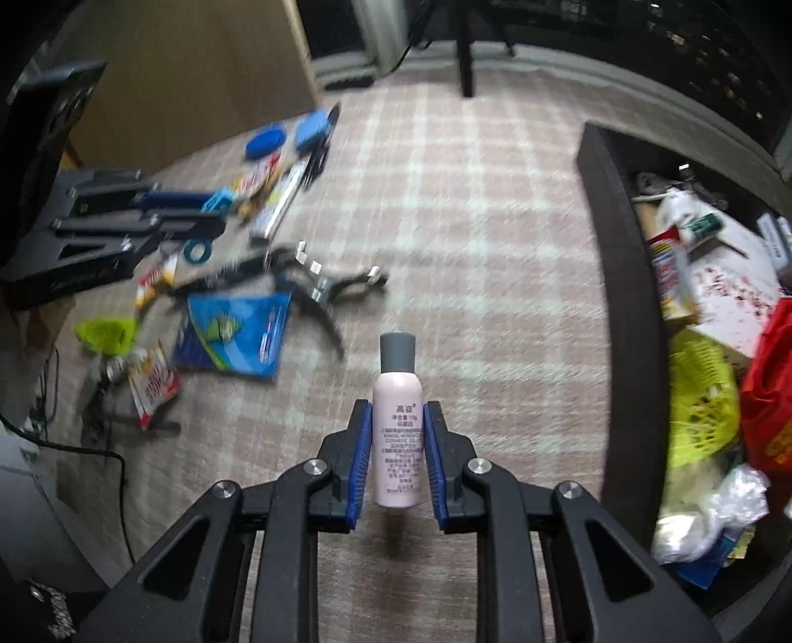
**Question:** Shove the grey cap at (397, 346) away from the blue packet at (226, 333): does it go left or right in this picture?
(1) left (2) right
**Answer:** 2

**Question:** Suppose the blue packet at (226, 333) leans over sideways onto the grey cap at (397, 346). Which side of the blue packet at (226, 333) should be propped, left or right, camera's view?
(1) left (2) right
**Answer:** 2

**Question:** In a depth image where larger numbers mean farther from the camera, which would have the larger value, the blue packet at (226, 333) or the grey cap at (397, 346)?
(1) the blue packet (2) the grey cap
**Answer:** 1

